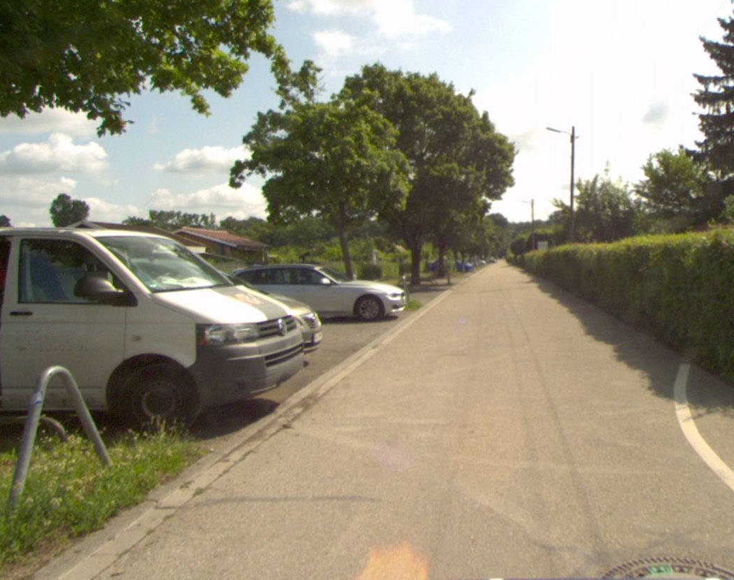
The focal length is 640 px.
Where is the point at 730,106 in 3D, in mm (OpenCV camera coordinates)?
(18553, -9322, 29277)

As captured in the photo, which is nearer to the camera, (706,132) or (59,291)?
(59,291)

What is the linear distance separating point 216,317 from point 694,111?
102ft

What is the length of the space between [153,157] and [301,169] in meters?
11.2

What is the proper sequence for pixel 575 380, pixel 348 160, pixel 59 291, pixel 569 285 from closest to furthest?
pixel 59 291, pixel 575 380, pixel 348 160, pixel 569 285

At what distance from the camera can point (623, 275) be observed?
12488mm

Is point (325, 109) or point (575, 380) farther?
point (325, 109)

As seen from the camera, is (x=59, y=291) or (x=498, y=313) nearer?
(x=59, y=291)

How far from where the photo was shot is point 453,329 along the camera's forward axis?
559 inches

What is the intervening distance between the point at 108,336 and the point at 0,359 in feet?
3.16

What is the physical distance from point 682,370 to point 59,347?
708 cm

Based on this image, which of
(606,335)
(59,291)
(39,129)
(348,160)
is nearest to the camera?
(39,129)

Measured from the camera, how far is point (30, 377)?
6286 mm

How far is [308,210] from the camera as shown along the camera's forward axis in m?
17.0

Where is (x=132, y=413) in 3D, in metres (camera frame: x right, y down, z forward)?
(-1.88, 1.03, 6.03)

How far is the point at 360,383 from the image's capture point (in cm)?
880

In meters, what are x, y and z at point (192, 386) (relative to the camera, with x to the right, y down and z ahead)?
(-1.39, 0.81, 5.93)

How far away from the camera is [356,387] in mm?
8584

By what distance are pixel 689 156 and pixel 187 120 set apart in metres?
29.9

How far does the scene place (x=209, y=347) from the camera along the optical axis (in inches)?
240

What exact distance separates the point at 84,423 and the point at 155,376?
0.66m

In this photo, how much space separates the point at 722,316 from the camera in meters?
6.76

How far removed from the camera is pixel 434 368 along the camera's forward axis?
9.47 m
